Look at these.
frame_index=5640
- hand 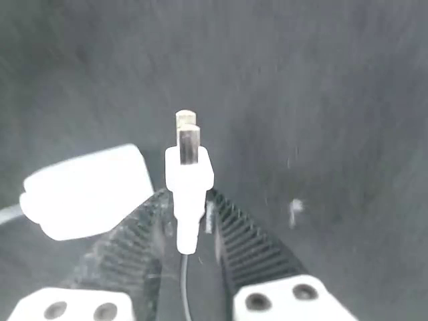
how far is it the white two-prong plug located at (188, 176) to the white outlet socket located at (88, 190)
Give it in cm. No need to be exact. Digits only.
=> 6
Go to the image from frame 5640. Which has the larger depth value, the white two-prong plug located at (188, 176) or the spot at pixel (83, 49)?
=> spot at pixel (83, 49)
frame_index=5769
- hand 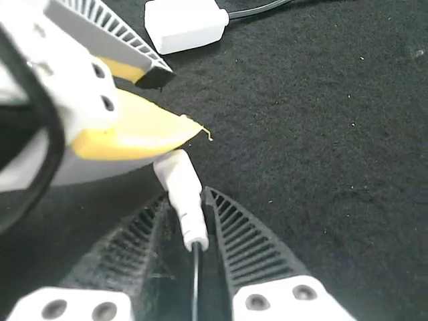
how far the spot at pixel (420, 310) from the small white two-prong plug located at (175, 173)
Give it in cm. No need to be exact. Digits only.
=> 16
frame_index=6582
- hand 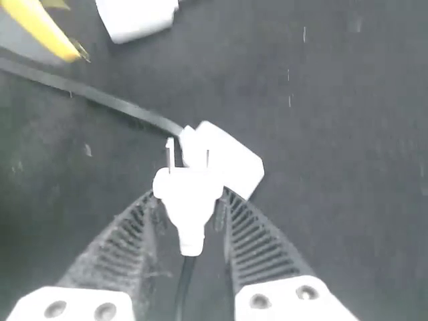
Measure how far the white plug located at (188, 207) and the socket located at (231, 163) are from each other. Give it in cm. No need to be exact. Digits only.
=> 9
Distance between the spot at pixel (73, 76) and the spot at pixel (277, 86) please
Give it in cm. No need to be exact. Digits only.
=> 15
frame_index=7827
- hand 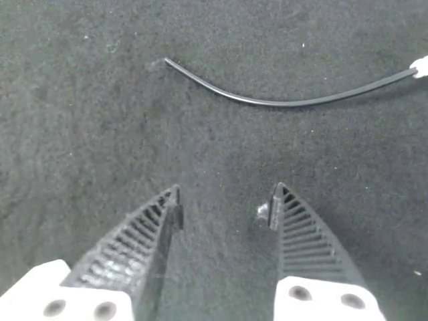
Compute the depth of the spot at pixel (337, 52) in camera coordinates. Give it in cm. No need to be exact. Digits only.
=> 15
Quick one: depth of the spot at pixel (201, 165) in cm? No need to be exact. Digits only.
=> 16
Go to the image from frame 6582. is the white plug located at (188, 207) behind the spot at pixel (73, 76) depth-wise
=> no
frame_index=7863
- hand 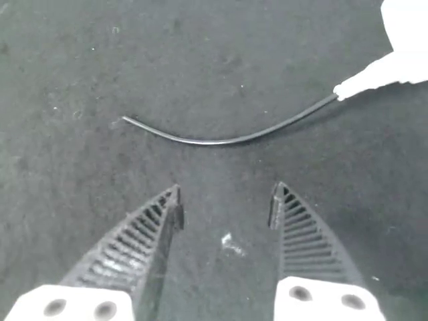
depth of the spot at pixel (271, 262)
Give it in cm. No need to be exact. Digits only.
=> 16
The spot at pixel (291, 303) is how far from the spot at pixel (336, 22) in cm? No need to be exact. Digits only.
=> 16
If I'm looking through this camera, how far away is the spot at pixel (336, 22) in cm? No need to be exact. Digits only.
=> 17
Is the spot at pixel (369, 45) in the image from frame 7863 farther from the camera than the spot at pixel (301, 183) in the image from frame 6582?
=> no
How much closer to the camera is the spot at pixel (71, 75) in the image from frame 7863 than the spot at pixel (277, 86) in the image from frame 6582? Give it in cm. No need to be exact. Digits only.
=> 3
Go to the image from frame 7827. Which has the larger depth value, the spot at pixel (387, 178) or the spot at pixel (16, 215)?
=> spot at pixel (16, 215)
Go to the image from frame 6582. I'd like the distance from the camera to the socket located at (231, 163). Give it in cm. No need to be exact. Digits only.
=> 20
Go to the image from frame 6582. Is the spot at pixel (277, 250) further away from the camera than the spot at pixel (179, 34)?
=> no
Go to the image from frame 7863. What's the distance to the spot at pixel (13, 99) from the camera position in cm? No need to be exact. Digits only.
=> 22
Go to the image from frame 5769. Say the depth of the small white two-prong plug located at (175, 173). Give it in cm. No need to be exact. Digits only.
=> 13
